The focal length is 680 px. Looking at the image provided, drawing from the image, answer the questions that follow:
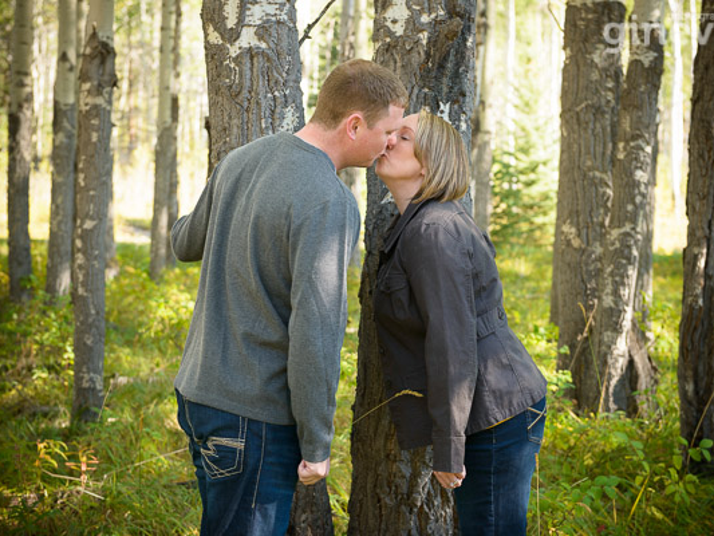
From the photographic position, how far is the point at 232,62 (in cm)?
290

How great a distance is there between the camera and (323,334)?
6.61 ft

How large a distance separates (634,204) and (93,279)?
4351 millimetres

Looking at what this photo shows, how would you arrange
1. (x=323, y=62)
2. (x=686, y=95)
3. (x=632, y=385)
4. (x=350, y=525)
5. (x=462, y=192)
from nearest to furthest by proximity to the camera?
(x=462, y=192)
(x=350, y=525)
(x=632, y=385)
(x=323, y=62)
(x=686, y=95)

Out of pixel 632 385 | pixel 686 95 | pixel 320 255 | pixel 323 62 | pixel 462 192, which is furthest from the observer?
pixel 686 95

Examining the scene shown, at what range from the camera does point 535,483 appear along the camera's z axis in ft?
13.1

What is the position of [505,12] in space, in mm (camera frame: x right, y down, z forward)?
(7224, -12394, 32926)

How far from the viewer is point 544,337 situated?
5.01m

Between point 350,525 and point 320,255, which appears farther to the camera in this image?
point 350,525

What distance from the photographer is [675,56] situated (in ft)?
73.2

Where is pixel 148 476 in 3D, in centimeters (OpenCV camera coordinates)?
(-130, 129, 426)

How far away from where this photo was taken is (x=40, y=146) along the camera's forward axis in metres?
26.4

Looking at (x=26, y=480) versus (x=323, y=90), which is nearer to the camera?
(x=323, y=90)

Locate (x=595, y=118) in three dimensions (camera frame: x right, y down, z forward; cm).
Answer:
(199, -125, 564)

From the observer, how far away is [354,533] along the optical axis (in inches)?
123

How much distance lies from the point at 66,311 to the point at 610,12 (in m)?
5.95

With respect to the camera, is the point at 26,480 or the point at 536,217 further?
the point at 536,217

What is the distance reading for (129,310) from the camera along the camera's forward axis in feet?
29.4

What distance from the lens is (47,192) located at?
730 inches

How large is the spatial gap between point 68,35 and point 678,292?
9519 mm

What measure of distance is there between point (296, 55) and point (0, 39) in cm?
2223

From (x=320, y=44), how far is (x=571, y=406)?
72.7 ft

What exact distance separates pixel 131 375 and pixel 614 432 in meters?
4.49
